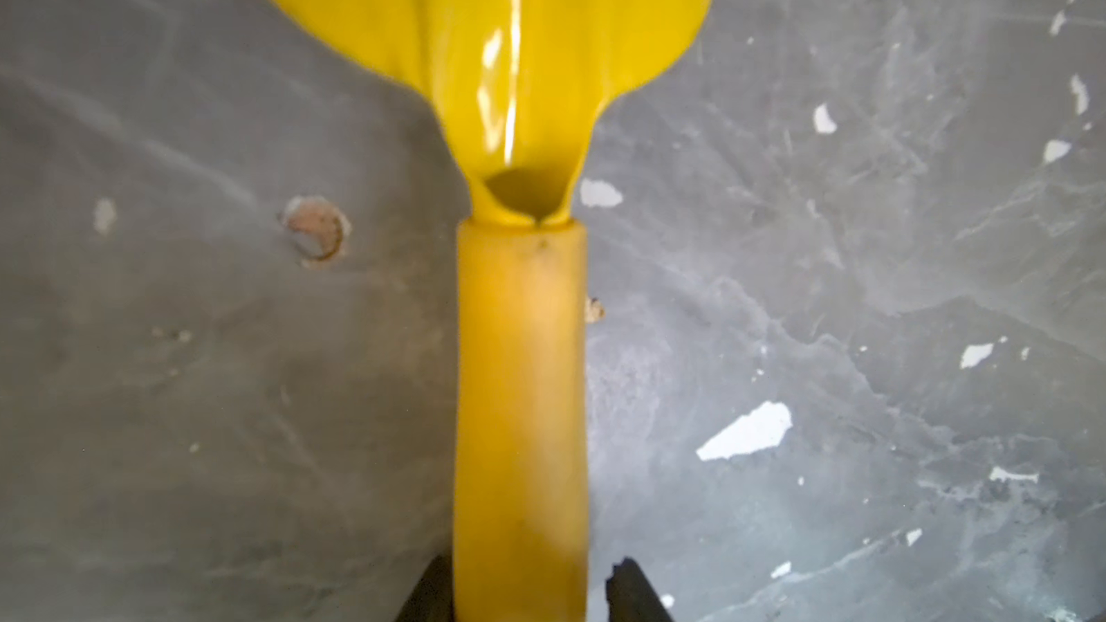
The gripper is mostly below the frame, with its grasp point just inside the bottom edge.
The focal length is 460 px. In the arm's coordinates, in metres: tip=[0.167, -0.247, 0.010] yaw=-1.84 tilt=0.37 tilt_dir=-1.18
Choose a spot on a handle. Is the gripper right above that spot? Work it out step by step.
Handle: at (501, 601)
Where the gripper would land: (523, 584)
Error right in the image ≈ -0.009 m
Error up in the image ≈ 0.015 m (as if seen from straight overhead; perspective puts the point's pixel below the landing spot)
Image right, in the arm's axes = (cos(yaw), sin(yaw)) = (cos(-1.84), sin(-1.84)) = (-0.266, -0.964)
Image up, in the arm's axes = (-sin(yaw), cos(yaw)) = (0.964, -0.266)
Move = error right × image right + error up × image up = -0.009 × (-0.266, -0.964) + 0.015 × (0.964, -0.266) = (0.017, 0.005) m
Goal = tip + move = (0.167, -0.247) + (0.017, 0.005) = (0.184, -0.242) m
Distance to move = √(0.017² + 0.005²) = 0.018 m
Lined up (within 0.02 m)? 0.018 < 0.02, so yes
